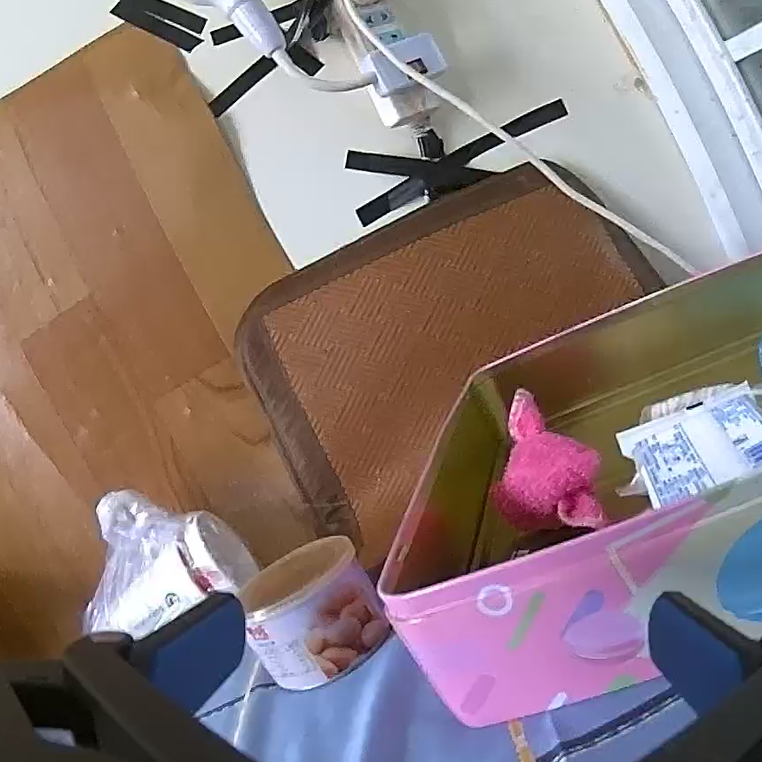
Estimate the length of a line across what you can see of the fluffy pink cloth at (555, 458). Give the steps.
Physical size ≈ 5.1 cm
Endpoints: (508, 460), (600, 457)
Size in the image = √((600 − 508)² + (460 − 457)²) = 92 px
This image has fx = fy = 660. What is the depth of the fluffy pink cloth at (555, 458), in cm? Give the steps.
Distance from the camera = focal length × physical size / size in the image = 660 × 5.1 / 92 = 36.6 cm
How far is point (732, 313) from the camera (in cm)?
46.0
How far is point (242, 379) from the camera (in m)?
0.575
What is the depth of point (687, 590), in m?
0.211
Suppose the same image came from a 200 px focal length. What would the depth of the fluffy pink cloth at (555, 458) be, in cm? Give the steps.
Distance from the camera = focal length × physical size / size in the image = 200 × 5.1 / 92 = 11.1 cm
